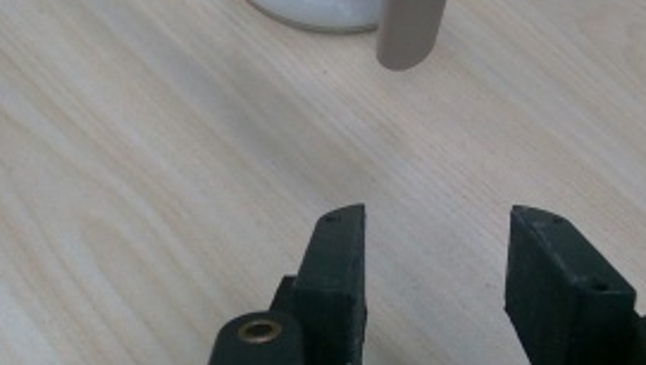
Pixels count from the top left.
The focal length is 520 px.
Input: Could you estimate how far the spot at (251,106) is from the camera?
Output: 167mm.
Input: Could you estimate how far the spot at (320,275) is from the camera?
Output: 76mm.
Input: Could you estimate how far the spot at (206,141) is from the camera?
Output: 161mm.
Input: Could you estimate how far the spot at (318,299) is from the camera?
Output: 72mm.
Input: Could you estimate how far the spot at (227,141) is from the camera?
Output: 161mm.
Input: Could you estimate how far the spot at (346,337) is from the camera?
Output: 72mm.
